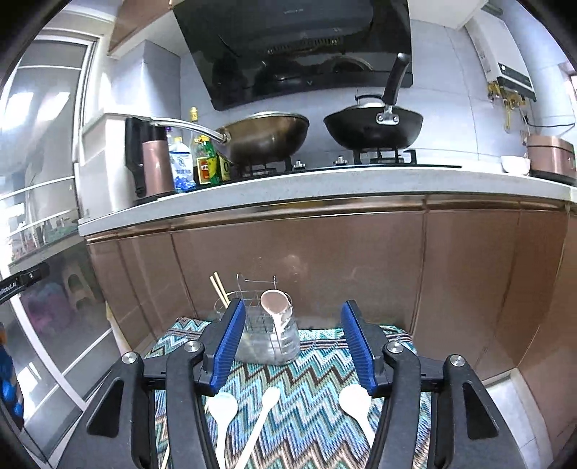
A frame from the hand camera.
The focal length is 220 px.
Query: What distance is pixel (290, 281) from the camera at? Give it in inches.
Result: 18in
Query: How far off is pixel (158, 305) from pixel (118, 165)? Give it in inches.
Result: 18in
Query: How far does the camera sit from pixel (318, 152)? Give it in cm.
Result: 89cm
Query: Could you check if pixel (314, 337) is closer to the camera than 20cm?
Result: nope
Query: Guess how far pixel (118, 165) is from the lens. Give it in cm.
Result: 50cm
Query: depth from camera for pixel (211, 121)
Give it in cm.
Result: 91cm
